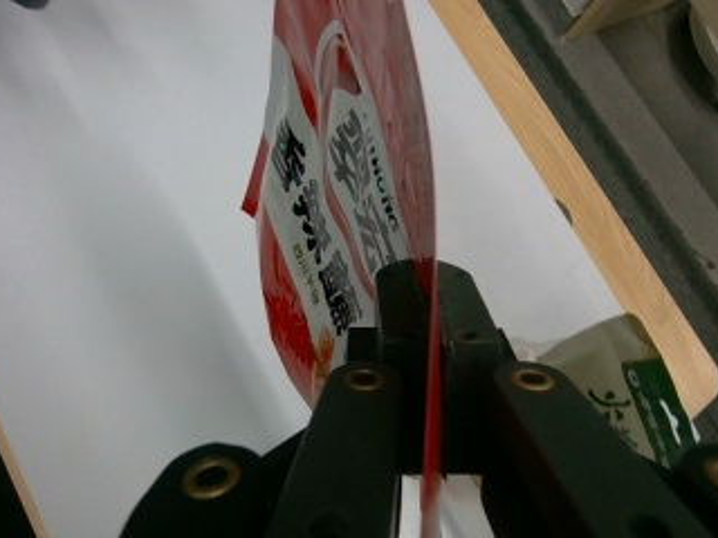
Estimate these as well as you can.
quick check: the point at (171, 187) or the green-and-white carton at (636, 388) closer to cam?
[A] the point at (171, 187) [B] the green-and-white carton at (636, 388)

B

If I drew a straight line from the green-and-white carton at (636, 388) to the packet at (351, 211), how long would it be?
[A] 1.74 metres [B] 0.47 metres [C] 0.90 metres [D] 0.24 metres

D

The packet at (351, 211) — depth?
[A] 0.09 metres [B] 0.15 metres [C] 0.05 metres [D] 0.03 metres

B

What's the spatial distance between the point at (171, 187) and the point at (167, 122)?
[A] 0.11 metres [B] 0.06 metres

B

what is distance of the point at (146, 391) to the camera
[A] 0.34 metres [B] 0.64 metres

A

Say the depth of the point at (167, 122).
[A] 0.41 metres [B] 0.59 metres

A

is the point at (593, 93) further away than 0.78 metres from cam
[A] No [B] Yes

B

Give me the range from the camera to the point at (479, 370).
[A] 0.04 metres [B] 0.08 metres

B

